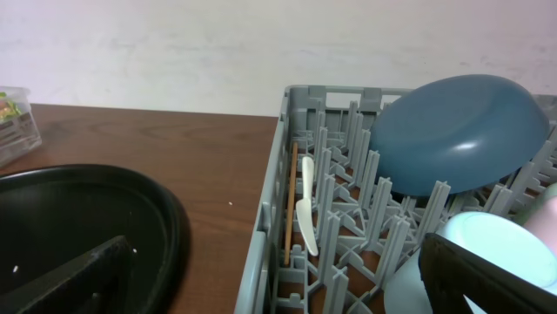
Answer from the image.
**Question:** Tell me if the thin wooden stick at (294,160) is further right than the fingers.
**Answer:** Yes

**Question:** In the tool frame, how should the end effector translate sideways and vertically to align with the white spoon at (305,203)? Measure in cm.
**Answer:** Move the gripper 3.3 centimeters right and 11.8 centimeters down.

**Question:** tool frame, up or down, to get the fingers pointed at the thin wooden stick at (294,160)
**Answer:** You'd move down.

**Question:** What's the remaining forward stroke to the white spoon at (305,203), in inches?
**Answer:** 8.2 inches from the fingertips.

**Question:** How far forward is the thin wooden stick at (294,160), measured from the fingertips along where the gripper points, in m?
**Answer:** 0.317 meters along the approach axis.

